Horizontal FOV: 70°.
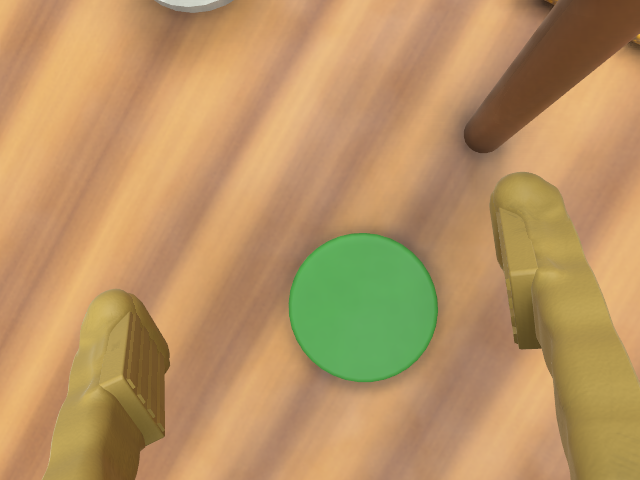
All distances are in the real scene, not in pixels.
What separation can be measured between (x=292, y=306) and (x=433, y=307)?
56mm

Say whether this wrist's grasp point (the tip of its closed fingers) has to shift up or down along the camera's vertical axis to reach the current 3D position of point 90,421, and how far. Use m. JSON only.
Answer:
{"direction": "down", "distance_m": 0.028}

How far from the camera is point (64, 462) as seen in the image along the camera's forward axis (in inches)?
3.43

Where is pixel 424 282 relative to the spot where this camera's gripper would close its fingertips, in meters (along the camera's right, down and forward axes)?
(0.042, 0.007, 0.045)

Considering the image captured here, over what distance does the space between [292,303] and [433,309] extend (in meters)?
0.056

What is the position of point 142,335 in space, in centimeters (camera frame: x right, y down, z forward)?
(-4.9, 2.6, 12.7)

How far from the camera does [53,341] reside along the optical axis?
20.7cm

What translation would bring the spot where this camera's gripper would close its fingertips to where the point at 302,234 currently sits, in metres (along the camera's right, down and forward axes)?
(-0.006, -0.012, 0.059)

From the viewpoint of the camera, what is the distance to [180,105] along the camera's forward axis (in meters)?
0.202

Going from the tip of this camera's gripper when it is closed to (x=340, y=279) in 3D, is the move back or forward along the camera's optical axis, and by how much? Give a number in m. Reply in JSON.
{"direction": "forward", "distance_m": 0.049}

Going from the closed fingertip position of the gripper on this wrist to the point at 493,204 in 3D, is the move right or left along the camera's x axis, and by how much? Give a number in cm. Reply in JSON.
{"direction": "right", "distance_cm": 4.6}

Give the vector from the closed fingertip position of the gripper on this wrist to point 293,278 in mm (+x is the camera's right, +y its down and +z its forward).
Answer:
(-10, 7, 59)

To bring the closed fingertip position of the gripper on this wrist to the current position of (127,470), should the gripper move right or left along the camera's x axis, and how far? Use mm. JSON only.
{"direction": "left", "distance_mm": 40}

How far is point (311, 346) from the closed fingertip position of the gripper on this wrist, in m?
0.060

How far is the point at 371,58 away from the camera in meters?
0.192

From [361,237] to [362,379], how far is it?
5.6 centimetres

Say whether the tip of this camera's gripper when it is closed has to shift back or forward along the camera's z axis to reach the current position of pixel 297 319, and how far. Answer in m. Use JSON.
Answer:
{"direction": "forward", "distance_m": 0.051}

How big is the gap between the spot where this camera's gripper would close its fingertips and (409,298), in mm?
60

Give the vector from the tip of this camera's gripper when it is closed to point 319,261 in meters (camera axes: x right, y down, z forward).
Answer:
(0.001, -0.001, 0.050)

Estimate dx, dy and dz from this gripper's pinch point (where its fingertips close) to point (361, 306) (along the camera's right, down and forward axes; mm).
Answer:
(18, 17, 48)
